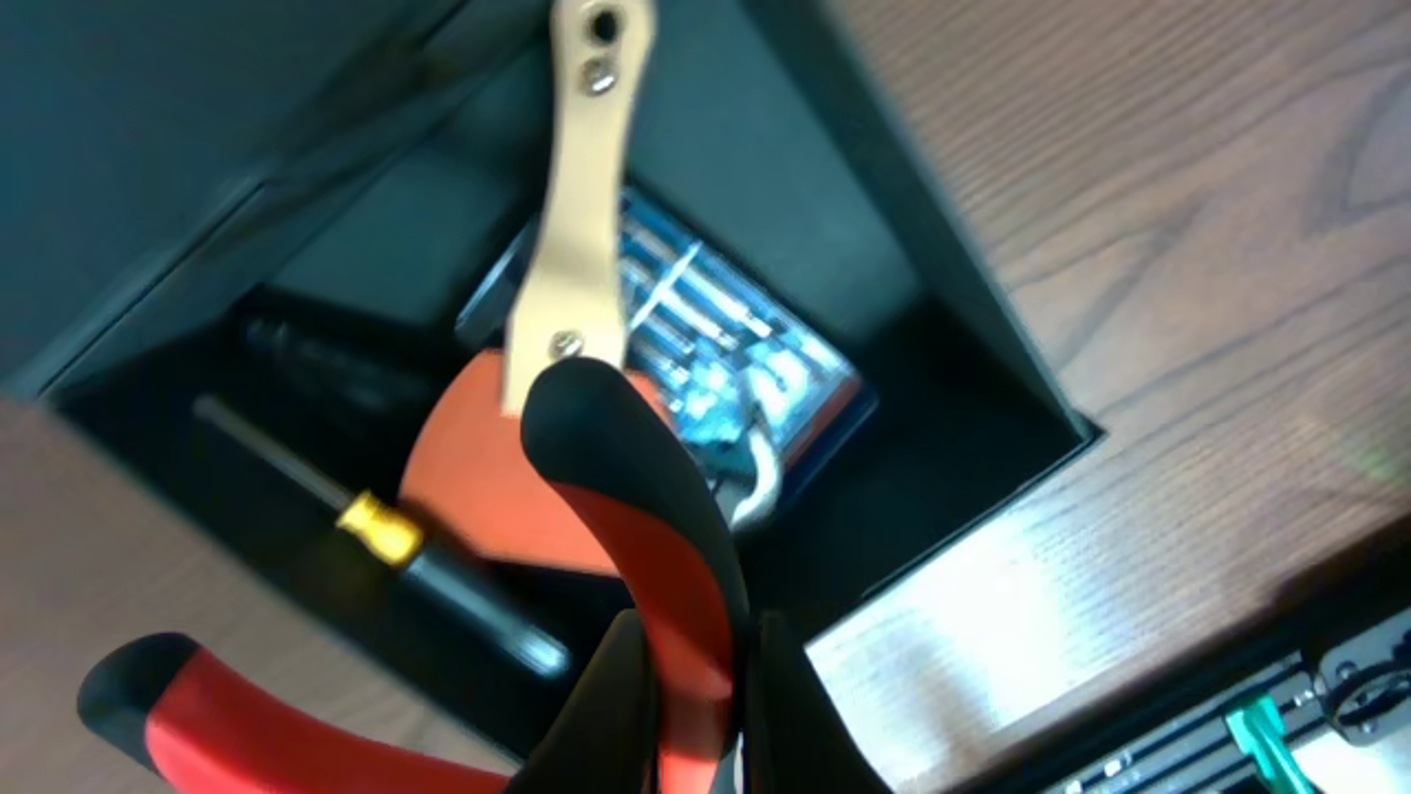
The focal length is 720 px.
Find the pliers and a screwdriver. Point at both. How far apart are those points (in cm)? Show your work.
Pliers: pixel (697, 680), depth: about 7.7 cm
Screwdriver: pixel (419, 554), depth: about 22.4 cm
Offset in the image plane: about 9.2 cm
Depth offset = 22.4 - 7.7 = 14.7 cm
Distance = sqrt(offset in the image plane^2 + depth offset^2) = sqrt(9.2^2 + 14.7^2) = 17.3 cm
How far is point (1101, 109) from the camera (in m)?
0.243
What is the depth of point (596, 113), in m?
0.190
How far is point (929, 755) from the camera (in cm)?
34.1
